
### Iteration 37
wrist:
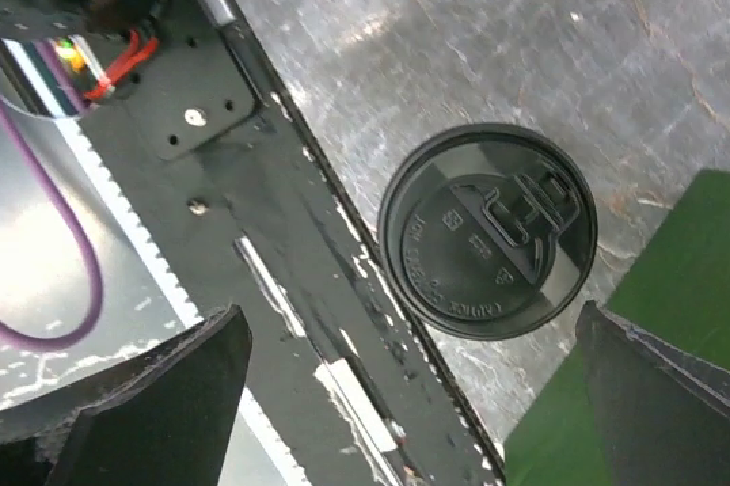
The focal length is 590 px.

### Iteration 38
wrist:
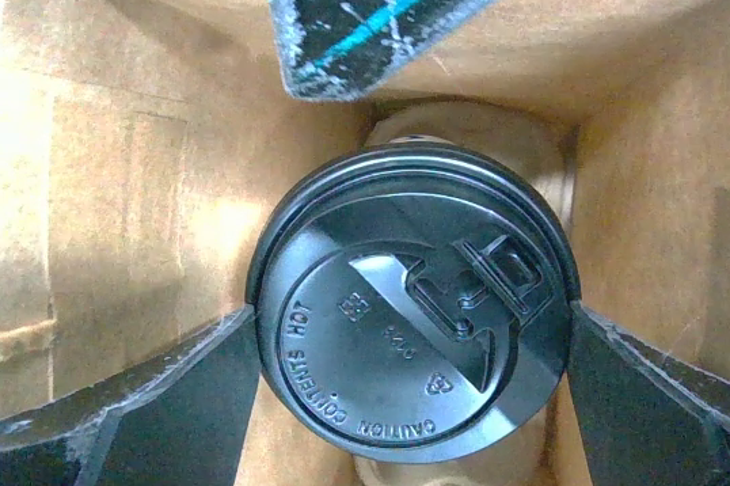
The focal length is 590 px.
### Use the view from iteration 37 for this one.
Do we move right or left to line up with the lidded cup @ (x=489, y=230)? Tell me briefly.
Right for the lidded cup @ (x=489, y=230).

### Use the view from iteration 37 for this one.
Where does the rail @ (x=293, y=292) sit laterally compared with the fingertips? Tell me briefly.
75 mm left or so.

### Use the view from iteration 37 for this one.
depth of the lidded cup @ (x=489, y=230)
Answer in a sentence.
The camera is 228 mm from the lidded cup @ (x=489, y=230).

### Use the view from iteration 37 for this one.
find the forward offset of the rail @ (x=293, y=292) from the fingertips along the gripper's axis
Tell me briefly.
Roughly 130 mm.

